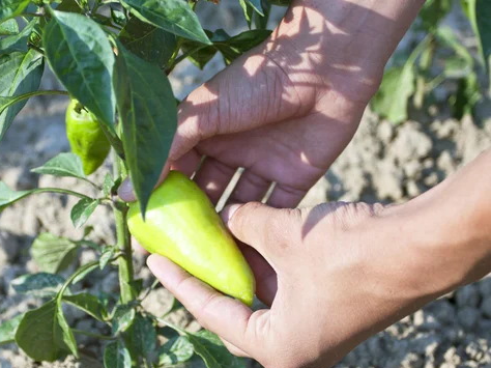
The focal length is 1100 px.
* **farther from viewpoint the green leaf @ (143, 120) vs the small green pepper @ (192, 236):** the small green pepper
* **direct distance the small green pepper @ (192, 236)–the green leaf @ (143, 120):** 0.13 meters
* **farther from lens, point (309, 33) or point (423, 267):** point (309, 33)
